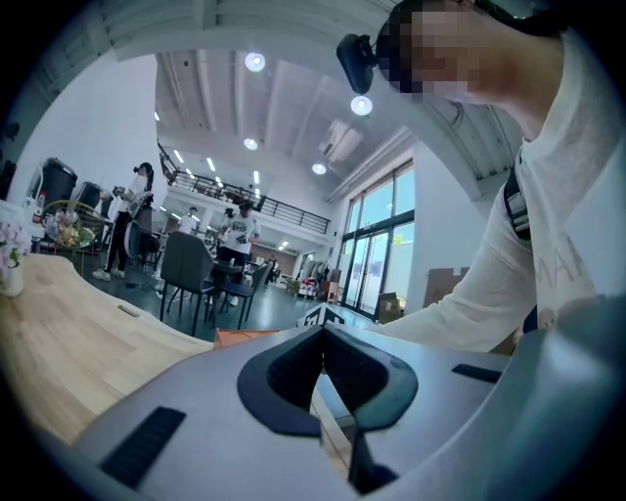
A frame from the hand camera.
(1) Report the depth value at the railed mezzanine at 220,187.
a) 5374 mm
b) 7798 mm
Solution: a)
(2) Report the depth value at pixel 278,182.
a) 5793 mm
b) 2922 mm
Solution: a)
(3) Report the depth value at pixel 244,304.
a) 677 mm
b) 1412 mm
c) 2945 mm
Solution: b)
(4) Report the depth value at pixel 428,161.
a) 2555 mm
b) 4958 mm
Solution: a)
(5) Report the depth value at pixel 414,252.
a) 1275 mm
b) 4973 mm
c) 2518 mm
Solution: c)
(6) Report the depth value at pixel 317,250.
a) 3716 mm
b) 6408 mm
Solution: b)
